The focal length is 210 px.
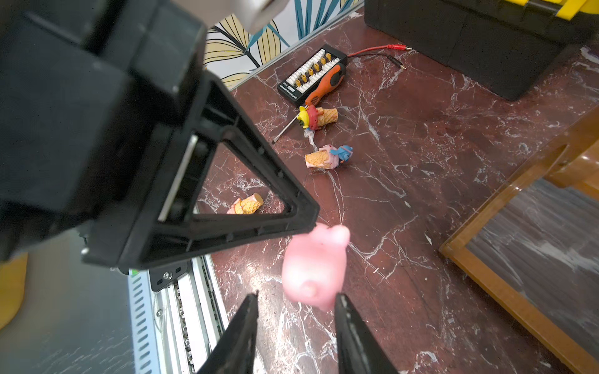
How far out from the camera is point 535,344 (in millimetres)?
219

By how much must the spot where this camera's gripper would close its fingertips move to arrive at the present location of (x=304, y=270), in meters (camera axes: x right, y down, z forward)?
(0.004, -0.013, 0.003)

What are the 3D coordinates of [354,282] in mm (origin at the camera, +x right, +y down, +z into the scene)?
(81, 124, 283)

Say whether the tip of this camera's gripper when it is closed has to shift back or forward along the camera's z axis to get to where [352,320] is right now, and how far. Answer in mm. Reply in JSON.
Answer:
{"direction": "back", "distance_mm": 20}

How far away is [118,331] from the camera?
0.337m

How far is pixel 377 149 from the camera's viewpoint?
0.351 m

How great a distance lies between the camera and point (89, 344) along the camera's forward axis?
1.115 feet

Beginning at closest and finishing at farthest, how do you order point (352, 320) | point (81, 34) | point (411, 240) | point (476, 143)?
point (81, 34) → point (352, 320) → point (411, 240) → point (476, 143)

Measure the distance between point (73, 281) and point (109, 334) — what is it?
145 mm

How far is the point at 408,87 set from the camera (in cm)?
38.3

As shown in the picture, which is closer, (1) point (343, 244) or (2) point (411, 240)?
(1) point (343, 244)

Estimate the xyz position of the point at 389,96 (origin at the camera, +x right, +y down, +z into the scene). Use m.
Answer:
(0.174, -0.150, 0.386)

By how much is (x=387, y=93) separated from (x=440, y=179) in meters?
0.177

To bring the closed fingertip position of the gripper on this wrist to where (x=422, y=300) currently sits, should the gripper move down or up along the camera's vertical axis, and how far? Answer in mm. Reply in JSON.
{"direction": "down", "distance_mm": 83}

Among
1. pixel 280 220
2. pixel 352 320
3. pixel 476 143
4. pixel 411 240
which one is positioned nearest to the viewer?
pixel 352 320

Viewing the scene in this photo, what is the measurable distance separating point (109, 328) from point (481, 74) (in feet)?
2.330

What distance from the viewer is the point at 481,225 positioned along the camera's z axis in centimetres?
23.6

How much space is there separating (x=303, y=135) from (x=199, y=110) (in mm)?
342

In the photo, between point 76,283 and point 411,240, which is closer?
point 411,240

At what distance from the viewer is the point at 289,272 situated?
99 mm

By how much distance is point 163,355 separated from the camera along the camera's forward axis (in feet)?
1.005

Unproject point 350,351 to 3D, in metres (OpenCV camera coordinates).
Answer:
(0.019, 0.052, 0.070)

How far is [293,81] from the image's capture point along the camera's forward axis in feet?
1.447

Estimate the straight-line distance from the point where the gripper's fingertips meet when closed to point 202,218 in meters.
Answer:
0.056

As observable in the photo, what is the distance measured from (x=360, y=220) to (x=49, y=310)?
574mm

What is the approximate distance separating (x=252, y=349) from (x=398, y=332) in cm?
24.1
